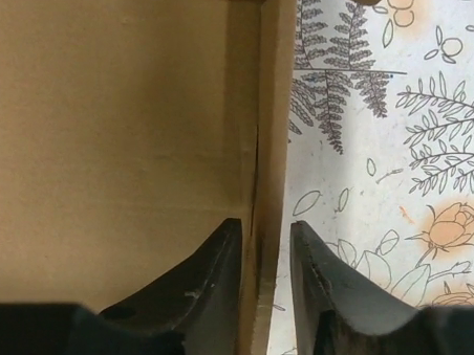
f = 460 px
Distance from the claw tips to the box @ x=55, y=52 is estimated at 4 inches.
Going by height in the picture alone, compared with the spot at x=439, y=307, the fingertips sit higher.
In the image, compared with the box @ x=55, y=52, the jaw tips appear lower.
